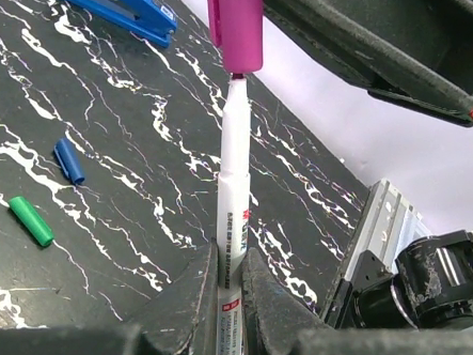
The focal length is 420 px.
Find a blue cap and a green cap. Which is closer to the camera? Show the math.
Blue cap: pixel (65, 153), depth ≈ 35.9 cm
Green cap: pixel (20, 206), depth ≈ 31.0 cm
Compare the depths: 31.0 < 35.9
Closer: green cap
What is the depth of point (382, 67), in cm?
12.1
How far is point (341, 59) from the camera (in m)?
0.136
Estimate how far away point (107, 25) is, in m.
0.499
